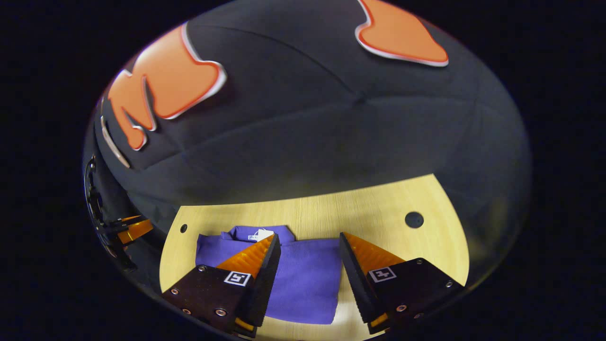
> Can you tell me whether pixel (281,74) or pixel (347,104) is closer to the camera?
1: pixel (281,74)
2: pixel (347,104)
1
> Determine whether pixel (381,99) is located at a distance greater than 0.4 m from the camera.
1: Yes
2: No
2
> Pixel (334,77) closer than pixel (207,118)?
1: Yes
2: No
1
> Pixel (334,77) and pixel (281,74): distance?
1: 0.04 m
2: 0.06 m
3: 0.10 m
2
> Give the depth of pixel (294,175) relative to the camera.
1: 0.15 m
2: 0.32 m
2
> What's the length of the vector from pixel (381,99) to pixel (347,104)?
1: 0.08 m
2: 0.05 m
2
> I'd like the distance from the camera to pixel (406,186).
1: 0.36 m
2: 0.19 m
1
